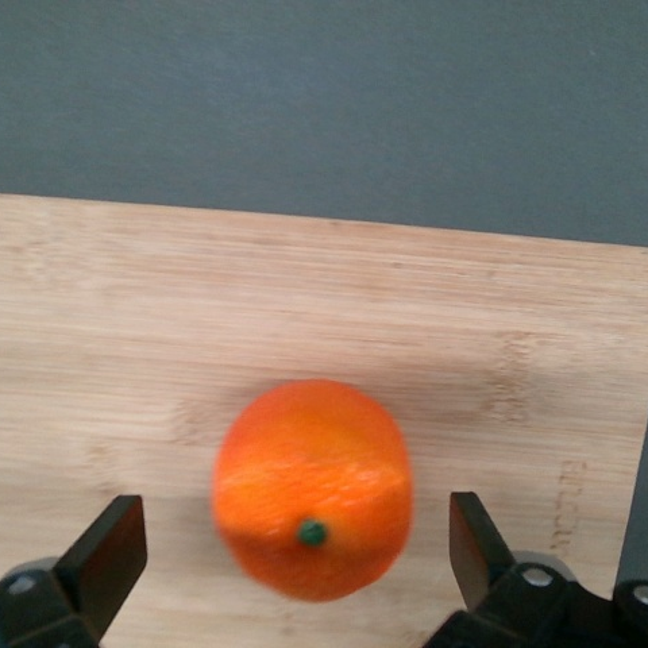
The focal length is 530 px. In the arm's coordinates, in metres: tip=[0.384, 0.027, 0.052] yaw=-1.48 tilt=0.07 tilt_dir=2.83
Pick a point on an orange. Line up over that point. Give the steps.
Orange: pixel (311, 489)
Spot straight below the gripper: (299, 527)
Gap right in the image ≈ 0.006 m
Gap up in the image ≈ 0.020 m
Image right, in the arm's axes = (cos(yaw), sin(yaw)) = (cos(-1.48), sin(-1.48)) = (0.091, -0.996)
Image up, in the arm's axes = (-sin(yaw), cos(yaw)) = (0.996, 0.091)
Move = gap right × image right + gap up × image up = 0.006 × (0.091, -0.996) + 0.020 × (0.996, 0.091) = (0.020, -0.004) m
New position = tip + move = (0.384, 0.027) + (0.020, -0.004) = (0.404, 0.023) m
Distance to move = √(0.020² + (-0.004)²) = 0.02040 m
Lined up before the move (within 0.02 m)? 0.02040 ≥ 0.02, so no
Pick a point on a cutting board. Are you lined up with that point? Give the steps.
Cutting board: pixel (87, 343)
Spot straight below the gripper: (299, 527)
Gap right in the image ≈ -0.085 m
Gap up in the image ≈ 0.053 m
Image right, in the arm's axes = (cos(yaw), sin(yaw)) = (cos(-1.48), sin(-1.48)) = (0.091, -0.996)
Image up, in the arm's axes = (-sin(yaw), cos(yaw)) = (0.996, 0.091)
Move = gap right × image right + gap up × image up = -0.085 × (0.091, -0.996) + 0.053 × (0.996, 0.091) = (0.045, 0.089) m
New position = tip + move = (0.384, 0.027) + (0.045, 0.089) = (0.429, 0.116) m
Distance to move = √(0.045² + 0.089²) = 0.100 m
Lined up (within 0.02 m)? 0.100 ≥ 0.02, so no
